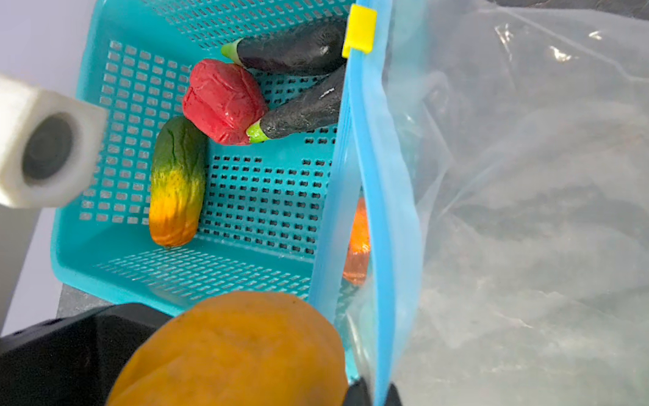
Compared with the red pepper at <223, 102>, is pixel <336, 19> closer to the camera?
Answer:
yes
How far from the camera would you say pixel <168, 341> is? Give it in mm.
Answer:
109 mm
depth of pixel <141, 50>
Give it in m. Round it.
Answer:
0.44 m
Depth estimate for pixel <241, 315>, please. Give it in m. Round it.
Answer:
0.11 m
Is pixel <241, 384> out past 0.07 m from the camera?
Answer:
yes
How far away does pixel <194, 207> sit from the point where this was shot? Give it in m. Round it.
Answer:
0.43 m
